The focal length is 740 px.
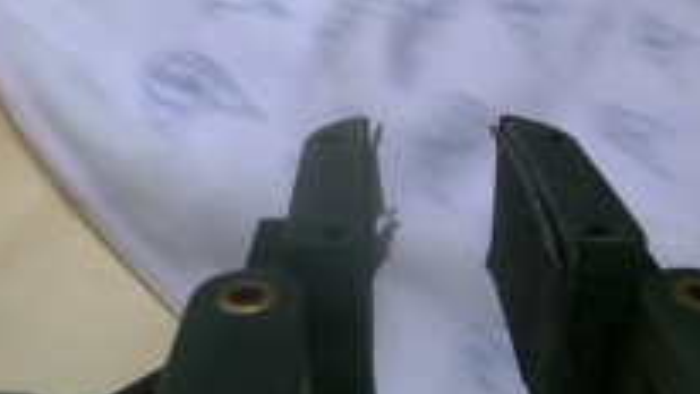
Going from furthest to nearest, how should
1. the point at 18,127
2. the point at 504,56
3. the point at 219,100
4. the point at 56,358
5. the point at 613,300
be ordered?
the point at 504,56 → the point at 219,100 → the point at 18,127 → the point at 56,358 → the point at 613,300

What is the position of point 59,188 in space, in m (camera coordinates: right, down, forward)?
(-0.066, -0.002, 0.169)

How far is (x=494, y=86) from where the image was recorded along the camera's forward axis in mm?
226

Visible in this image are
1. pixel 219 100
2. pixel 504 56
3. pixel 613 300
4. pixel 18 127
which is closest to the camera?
pixel 613 300

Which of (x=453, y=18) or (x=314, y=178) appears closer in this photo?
(x=314, y=178)

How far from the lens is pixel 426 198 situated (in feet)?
0.642

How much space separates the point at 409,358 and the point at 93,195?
0.265 ft

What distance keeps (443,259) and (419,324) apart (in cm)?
1.9

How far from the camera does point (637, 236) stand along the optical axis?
0.247 ft

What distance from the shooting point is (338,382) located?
0.078 m

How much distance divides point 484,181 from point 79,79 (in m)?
0.110

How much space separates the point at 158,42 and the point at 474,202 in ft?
0.316

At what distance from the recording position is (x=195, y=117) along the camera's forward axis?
19.0cm

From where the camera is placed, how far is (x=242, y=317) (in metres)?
0.068

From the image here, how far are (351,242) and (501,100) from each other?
158 mm

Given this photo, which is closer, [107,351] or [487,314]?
[107,351]

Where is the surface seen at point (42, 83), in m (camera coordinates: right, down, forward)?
(-0.076, -0.028, 0.181)

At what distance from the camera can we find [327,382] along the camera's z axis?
0.078m

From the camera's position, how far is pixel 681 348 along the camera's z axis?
0.063m

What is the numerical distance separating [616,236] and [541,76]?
6.69 inches

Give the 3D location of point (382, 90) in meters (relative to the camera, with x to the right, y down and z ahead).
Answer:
(0.009, -0.031, 0.212)

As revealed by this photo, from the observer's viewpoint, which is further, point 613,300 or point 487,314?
point 487,314

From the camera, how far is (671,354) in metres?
0.063
